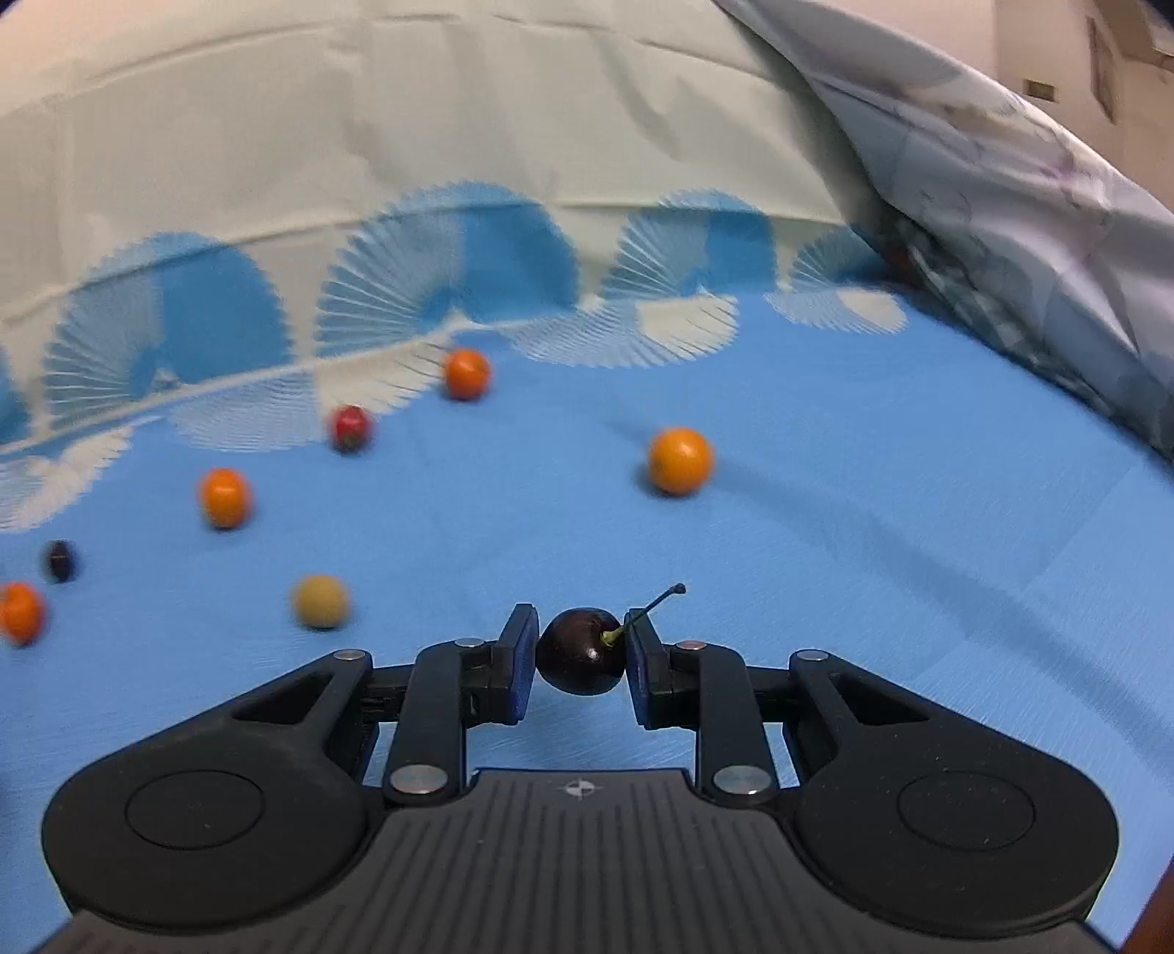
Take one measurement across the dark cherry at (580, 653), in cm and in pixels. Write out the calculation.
Physical size ≈ 2.3 cm
Endpoints: (580, 607), (580, 695)
Size in the image = 695 − 607 = 88 px
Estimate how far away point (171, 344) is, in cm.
39.0
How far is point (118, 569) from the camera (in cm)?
24.7
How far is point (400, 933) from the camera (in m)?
0.033
